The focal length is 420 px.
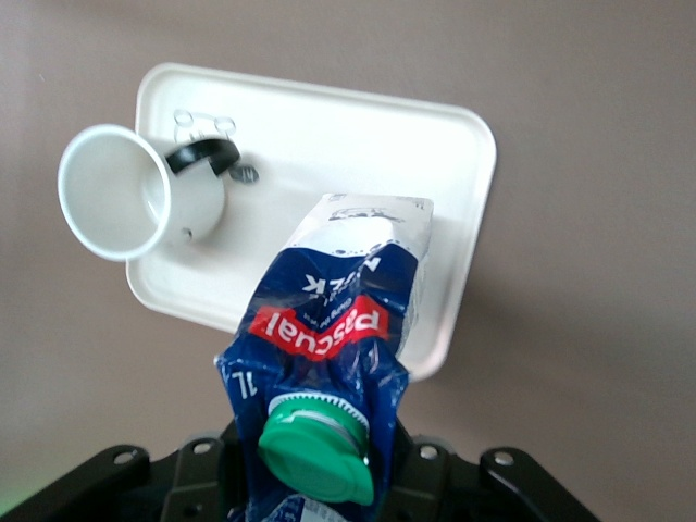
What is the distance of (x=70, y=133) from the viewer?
0.405 metres

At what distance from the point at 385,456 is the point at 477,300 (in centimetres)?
25.0

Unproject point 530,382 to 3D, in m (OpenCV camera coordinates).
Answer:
(0.148, 0.099, 0.345)

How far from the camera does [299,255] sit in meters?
0.170

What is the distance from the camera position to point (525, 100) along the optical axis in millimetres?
311

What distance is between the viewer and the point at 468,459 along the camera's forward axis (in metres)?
0.368

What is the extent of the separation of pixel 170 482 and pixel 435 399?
0.295 m

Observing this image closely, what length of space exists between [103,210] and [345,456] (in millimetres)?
318

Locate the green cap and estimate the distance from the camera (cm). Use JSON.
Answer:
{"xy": [317, 448], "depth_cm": 10.9}

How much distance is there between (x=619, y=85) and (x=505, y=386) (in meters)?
0.244

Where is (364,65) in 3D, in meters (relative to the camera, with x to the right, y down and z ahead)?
(0.011, -0.156, 0.333)

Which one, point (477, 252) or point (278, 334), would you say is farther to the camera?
point (477, 252)

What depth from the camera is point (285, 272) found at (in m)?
0.160

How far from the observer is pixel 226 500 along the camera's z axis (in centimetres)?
8.6

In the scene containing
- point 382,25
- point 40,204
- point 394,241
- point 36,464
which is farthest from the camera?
point 36,464

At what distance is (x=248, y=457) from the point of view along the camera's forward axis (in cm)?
12.0

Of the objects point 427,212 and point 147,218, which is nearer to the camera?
point 427,212

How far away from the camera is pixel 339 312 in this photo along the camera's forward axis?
0.449 feet
